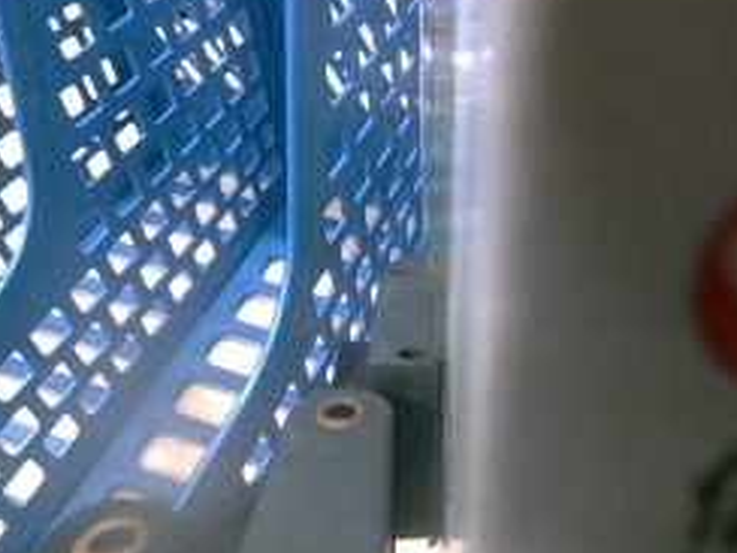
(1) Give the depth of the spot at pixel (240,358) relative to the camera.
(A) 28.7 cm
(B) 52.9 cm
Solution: A
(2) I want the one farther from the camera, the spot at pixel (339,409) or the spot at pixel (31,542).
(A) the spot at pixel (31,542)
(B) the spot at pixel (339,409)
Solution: A
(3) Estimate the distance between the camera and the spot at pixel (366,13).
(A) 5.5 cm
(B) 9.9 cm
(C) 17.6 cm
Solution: C
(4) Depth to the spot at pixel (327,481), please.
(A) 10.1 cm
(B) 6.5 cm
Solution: B
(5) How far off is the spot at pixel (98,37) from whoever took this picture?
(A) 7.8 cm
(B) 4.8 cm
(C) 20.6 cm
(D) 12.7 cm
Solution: C
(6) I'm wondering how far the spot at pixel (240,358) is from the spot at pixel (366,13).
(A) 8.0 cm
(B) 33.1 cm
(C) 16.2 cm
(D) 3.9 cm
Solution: C
